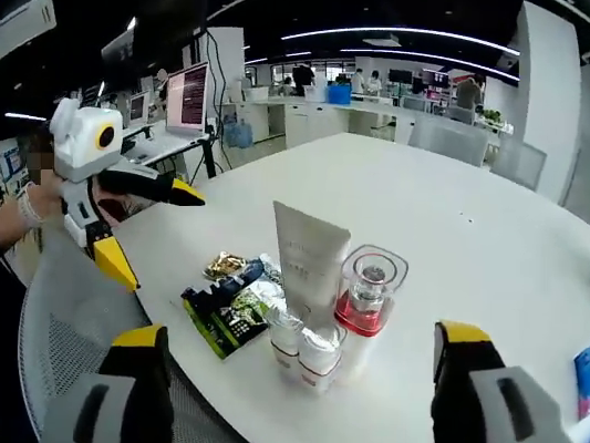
Distance of the tall white tube at pixel (310,248) from camera < 9 inches? yes
Which is the far one, pixel (187,311) or pixel (291,53)? pixel (291,53)
What's nearer the camera in this picture, pixel (437,224) or pixel (374,142)? pixel (437,224)
Depth of pixel (356,356) from the viewer? approximately 6.2 inches
How far does pixel (378,404) lie from the point of view of this shot? approximately 6.9 inches
Find the depth of pixel (318,385). approximately 6.5 inches
The tall white tube at pixel (310,248) from pixel (356,356), distance? approximately 3.8 inches
